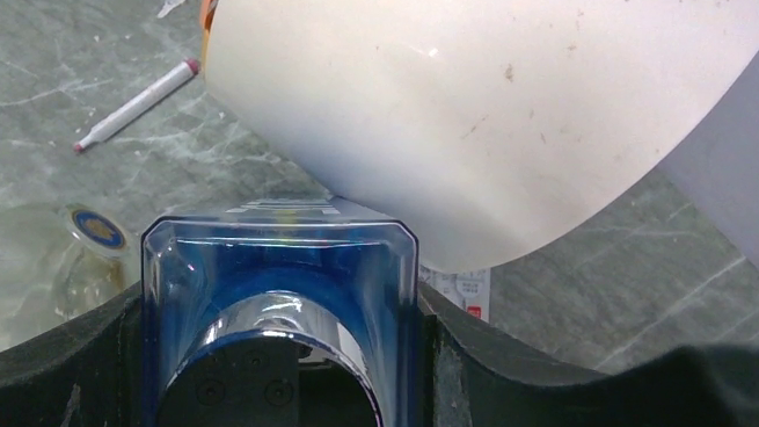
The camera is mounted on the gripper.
The white drum located at <503, 91> sideways from the fingers: how far?
1. 3 inches to the right
2. 3 inches to the left
1
How much does the wrist need to advance for the fingertips to be even with the white drum located at <503, 91>?
1. 5 inches
2. 3 inches
2
the blue square bottle located at <277, 266> less than 3 inches from the end effector fingertips
1. Yes
2. No
1
